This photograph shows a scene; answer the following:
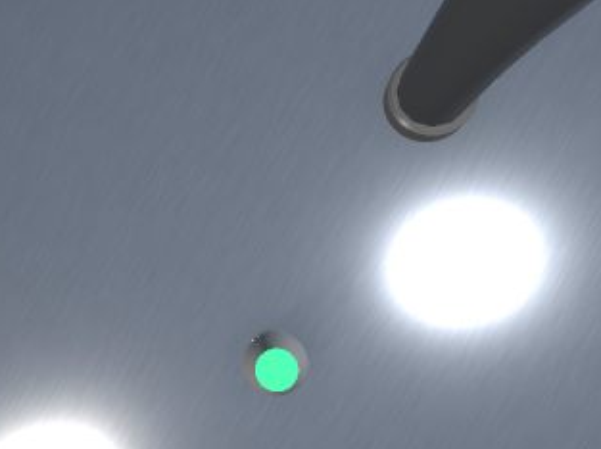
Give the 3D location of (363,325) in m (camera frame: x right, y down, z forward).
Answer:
(0.063, 0.109, 0.472)

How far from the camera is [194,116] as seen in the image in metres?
0.510

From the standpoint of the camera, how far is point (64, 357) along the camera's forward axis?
0.438m

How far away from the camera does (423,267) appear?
0.490m

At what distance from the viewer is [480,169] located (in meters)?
0.518

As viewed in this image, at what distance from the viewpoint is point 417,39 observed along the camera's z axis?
0.545 m

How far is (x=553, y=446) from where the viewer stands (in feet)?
1.509

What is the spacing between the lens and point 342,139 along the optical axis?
1.690 feet

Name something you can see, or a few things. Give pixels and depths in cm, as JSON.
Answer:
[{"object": "bottle", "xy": [275, 363], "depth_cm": 29.9}]

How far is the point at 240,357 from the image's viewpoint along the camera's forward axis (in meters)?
0.454

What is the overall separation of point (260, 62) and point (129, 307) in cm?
30.7

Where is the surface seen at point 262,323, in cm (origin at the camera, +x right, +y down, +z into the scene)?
(-4.3, 10.8, 46.4)
